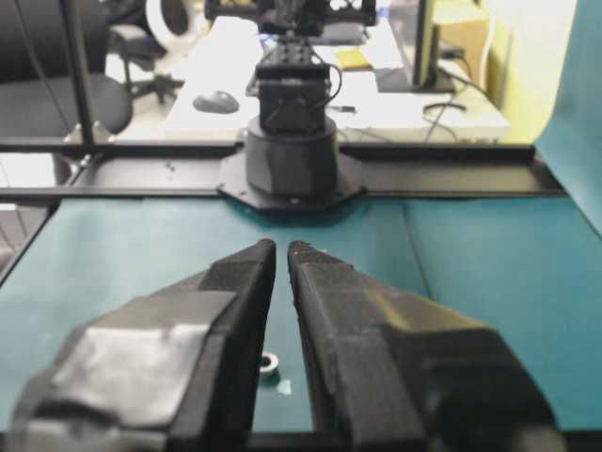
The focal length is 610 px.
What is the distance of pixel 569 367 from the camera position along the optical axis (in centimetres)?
51.5

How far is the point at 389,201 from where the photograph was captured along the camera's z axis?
0.770 m

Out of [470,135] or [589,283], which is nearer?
[589,283]

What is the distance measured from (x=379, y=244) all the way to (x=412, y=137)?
0.386 metres

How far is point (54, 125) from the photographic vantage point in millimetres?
1525

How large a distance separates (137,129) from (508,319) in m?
2.209

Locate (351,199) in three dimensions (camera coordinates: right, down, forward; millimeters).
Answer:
(67, -44, 757)

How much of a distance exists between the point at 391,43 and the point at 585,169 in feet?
2.737

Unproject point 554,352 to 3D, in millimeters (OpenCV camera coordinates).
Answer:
(224, 103, 532)

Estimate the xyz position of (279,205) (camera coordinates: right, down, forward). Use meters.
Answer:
(-0.020, -0.034, 0.718)

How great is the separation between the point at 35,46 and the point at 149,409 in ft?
5.969

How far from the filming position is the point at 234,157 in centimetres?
83.3

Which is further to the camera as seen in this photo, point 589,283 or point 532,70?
point 532,70

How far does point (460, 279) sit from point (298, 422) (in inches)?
10.03

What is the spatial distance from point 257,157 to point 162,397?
0.653 m

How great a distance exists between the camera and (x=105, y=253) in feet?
2.176

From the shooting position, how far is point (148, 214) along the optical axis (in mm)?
738

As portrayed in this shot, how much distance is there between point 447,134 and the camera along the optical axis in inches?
39.96

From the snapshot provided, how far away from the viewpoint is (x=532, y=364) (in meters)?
0.519

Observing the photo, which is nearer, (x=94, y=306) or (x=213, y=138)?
(x=94, y=306)

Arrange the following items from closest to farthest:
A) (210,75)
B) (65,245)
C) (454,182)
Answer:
(65,245) < (454,182) < (210,75)

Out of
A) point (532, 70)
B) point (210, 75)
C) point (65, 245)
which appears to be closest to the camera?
point (65, 245)

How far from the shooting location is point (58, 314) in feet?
1.882
